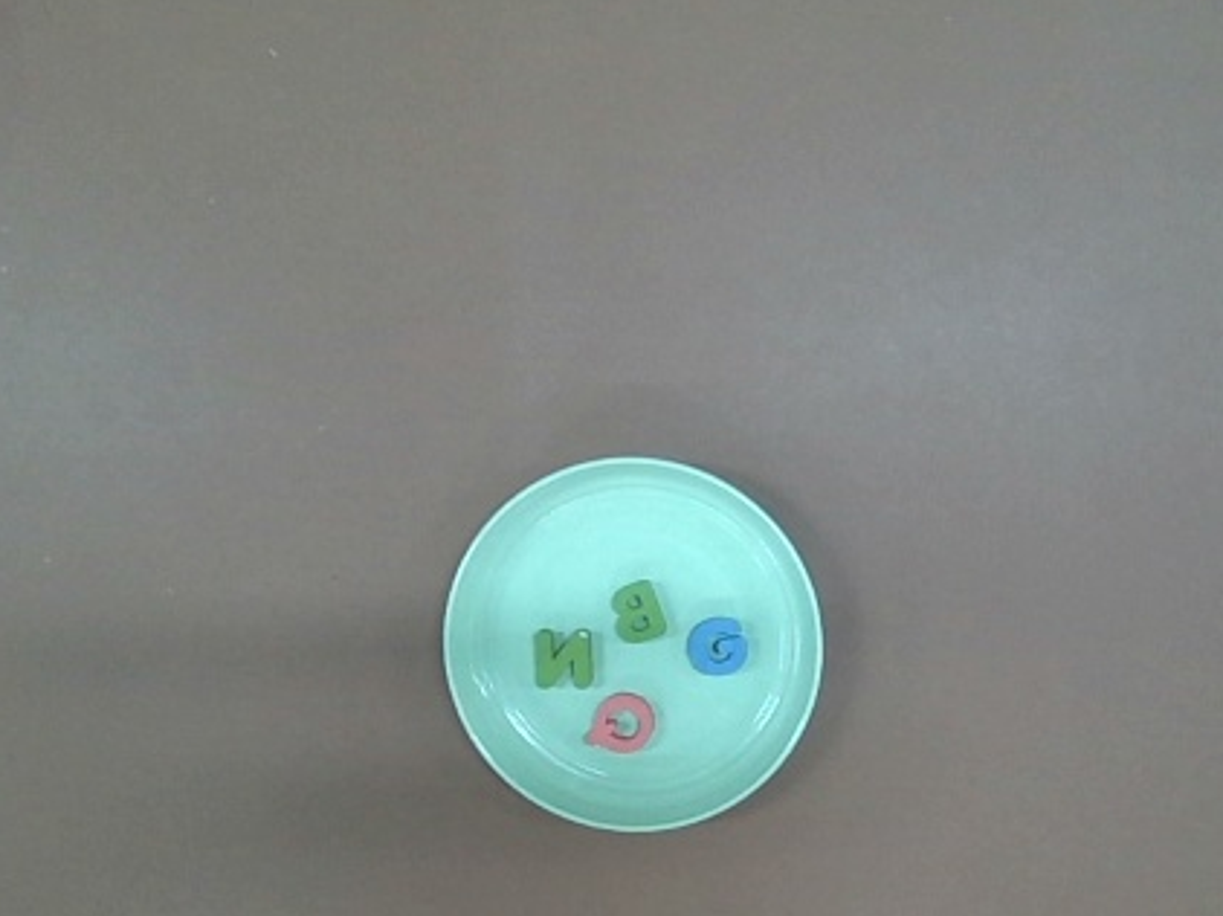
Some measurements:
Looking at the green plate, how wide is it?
Approximately 7.8 in

